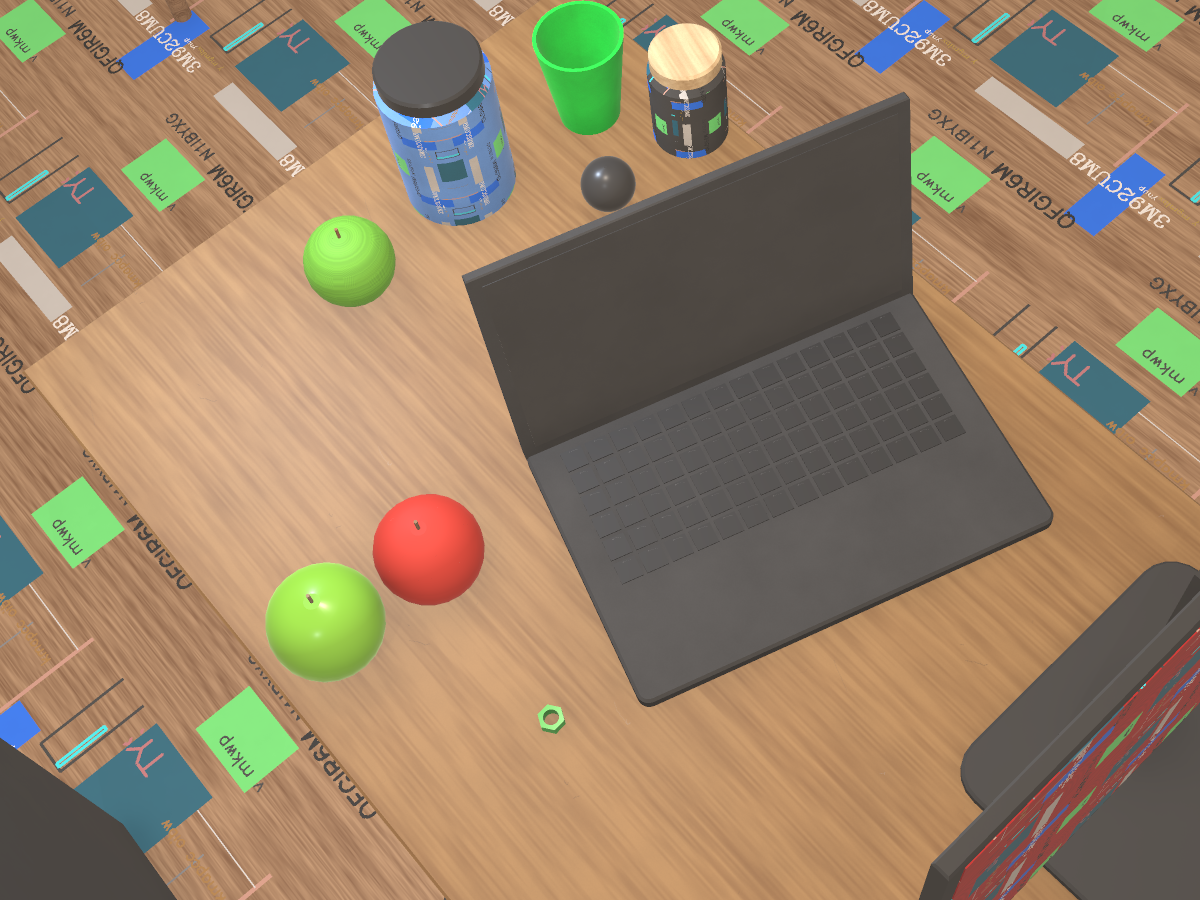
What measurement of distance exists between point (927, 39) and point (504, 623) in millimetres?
1477

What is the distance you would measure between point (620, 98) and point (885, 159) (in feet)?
0.96

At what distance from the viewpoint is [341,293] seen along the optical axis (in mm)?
1200

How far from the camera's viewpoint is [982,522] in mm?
1093

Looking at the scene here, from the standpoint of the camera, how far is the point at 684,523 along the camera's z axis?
111.4cm

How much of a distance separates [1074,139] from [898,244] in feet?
3.84

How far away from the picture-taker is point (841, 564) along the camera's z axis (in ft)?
3.57

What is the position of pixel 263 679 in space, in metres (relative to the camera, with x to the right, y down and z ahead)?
(-0.406, 0.277, 1.944)

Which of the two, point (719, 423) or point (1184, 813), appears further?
point (719, 423)

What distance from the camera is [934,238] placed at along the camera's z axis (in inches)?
84.14

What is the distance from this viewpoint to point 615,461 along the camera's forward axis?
1.14m

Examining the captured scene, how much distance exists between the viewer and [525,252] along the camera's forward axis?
39.70 inches

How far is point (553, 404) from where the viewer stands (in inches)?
44.04

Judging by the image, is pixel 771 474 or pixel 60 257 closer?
pixel 771 474

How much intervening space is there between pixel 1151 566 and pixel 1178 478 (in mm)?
935

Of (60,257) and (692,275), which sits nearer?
(692,275)

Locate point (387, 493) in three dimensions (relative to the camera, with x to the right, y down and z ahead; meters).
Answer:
(-0.153, 0.031, 1.163)
